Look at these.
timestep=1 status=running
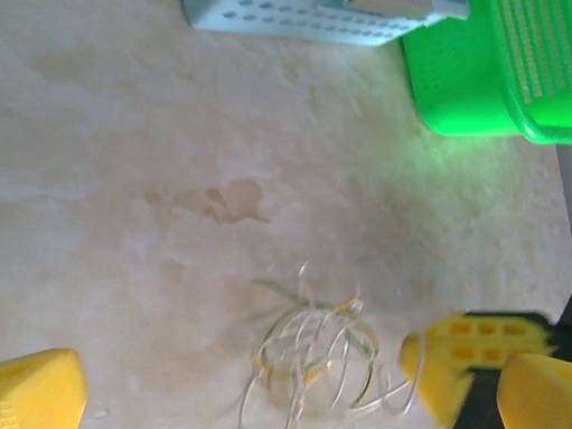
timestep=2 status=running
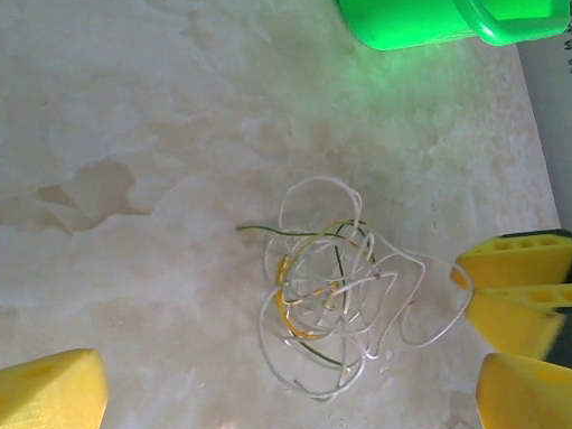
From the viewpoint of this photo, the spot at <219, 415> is 204 mm away.
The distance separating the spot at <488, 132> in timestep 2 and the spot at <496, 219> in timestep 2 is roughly 95 mm.
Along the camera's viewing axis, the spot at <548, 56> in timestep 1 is 498 mm out.
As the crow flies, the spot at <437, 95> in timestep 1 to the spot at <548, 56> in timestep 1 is 223 mm.
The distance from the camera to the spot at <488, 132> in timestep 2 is 468 mm.
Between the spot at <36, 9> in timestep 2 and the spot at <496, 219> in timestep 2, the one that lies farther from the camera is the spot at <496, 219> in timestep 2.
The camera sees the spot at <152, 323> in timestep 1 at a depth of 214 mm.
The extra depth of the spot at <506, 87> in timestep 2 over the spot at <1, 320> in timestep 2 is 375 mm.
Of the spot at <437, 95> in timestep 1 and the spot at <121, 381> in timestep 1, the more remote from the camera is the spot at <437, 95> in timestep 1.
